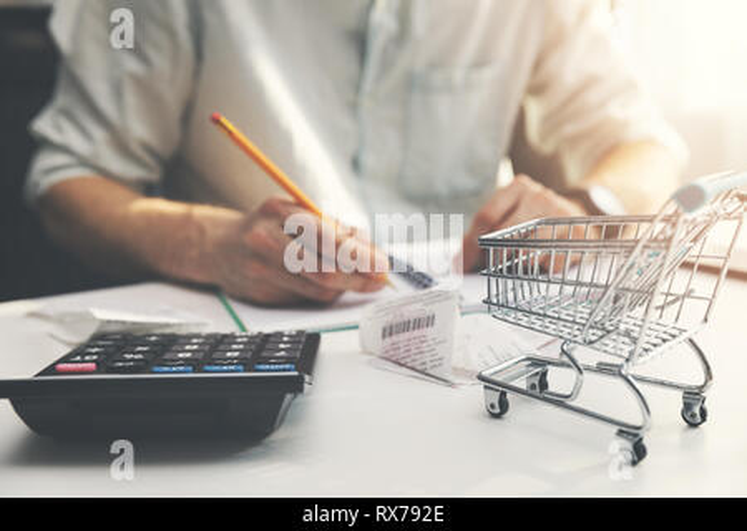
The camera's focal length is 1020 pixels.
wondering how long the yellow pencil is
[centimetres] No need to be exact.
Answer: 18 centimeters
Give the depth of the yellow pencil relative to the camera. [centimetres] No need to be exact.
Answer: 72 centimeters
